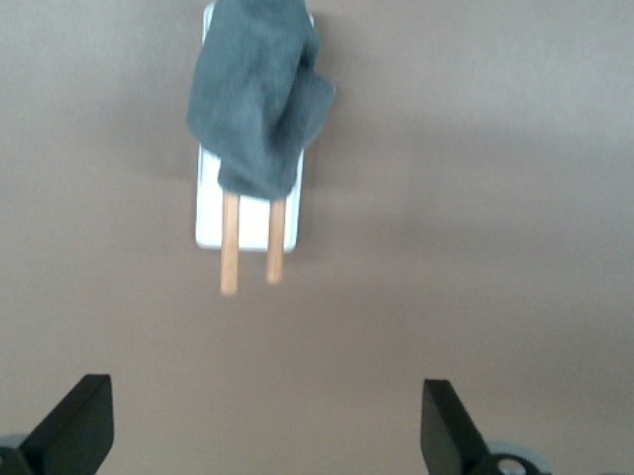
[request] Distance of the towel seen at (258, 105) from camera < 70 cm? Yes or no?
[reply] yes
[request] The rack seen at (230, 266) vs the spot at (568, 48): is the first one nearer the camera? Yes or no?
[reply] yes
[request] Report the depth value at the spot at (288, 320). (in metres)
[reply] 0.596 m
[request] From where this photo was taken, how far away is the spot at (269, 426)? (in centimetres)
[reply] 63.4 cm
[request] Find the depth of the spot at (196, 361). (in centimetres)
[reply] 59.8 cm
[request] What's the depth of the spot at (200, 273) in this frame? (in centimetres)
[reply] 56.8 cm
